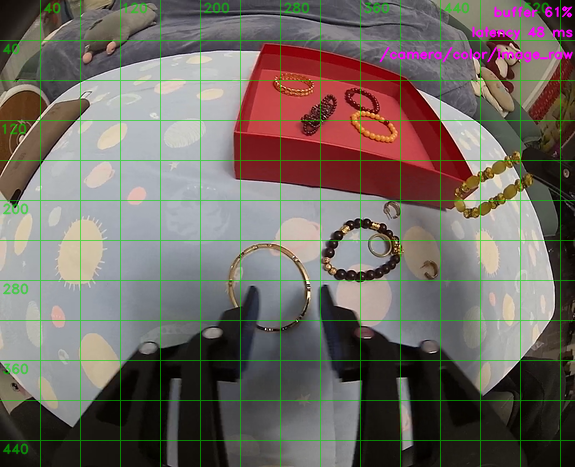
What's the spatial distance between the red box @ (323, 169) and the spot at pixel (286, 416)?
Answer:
Roughly 184 millimetres
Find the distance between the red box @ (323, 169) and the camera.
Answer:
Roughly 165 millimetres
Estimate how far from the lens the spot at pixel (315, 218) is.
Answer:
Roughly 175 millimetres
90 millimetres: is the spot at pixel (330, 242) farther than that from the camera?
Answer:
Yes
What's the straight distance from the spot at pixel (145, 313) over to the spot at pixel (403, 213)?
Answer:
Roughly 239 millimetres
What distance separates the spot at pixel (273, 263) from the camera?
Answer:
Roughly 156 millimetres
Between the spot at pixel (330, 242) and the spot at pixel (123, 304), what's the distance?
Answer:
Roughly 164 millimetres
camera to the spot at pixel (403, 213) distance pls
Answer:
Roughly 198 millimetres
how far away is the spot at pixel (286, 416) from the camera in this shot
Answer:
Roughly 111 millimetres
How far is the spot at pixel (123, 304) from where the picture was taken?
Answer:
Roughly 124 millimetres
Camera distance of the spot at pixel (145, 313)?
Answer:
Roughly 125 millimetres
